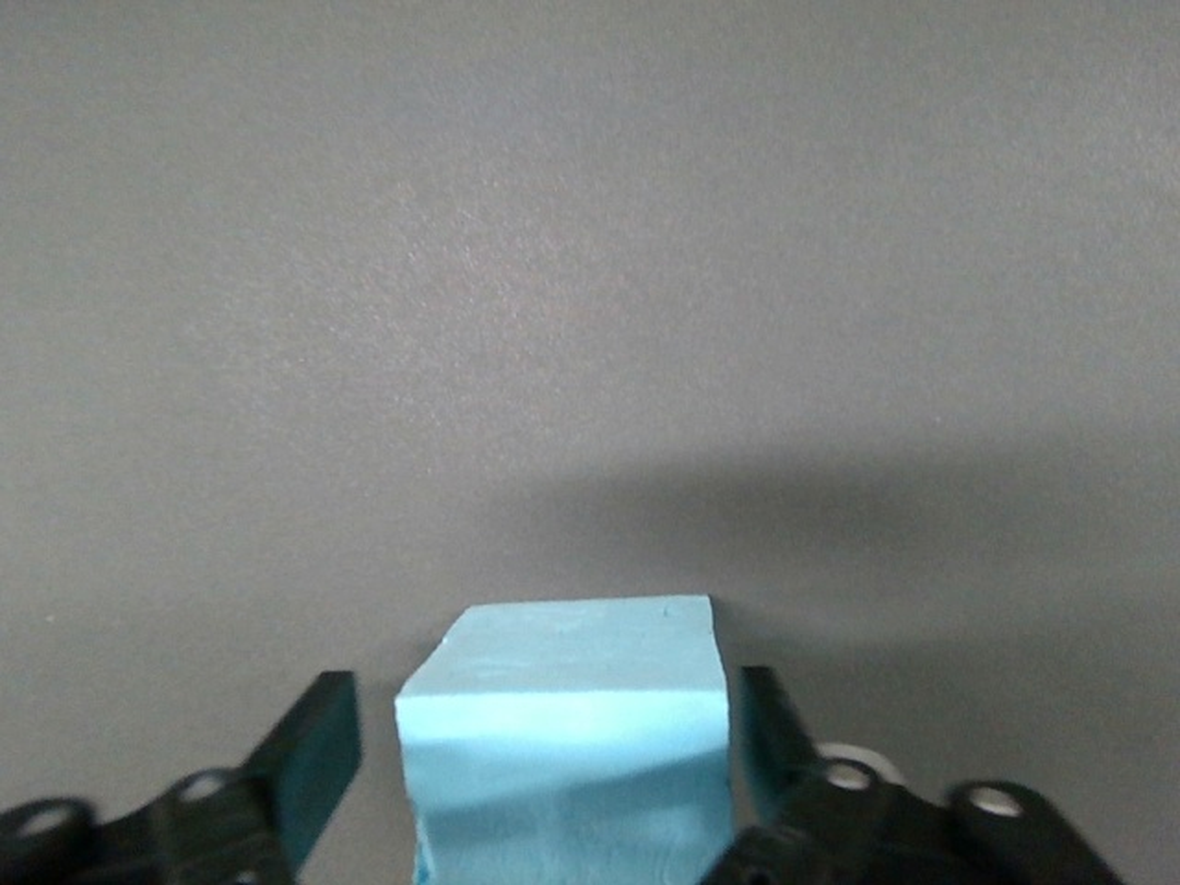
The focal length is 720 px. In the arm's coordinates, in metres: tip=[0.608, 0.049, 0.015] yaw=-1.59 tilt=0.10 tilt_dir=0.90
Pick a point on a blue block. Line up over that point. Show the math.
Blue block: pixel (572, 736)
Spot straight below the gripper: (550, 720)
Error right in the picture ≈ 0.011 m
Error up in the picture ≈ 0.016 m, after correcting for the viewing angle (in raw pixels, the point is below the landing spot)
Picture right, in the arm's axes = (cos(yaw), sin(yaw)) = (cos(-1.59), sin(-1.59)) = (-0.019, -1.000)
Picture up, in the arm's axes = (-sin(yaw), cos(yaw)) = (1.000, -0.019)
Move = error right × picture right + error up × picture up = 0.011 × (-0.019, -1.000) + 0.016 × (1.000, -0.019) = (0.016, -0.011) m
Goal = tip + move = (0.608, 0.049) + (0.016, -0.011) = (0.624, 0.038) m
Distance to move = √(0.016² + (-0.011)²) = 0.019 m
Lined up before moving (within 0.02 m)? 0.019 < 0.02, so yes
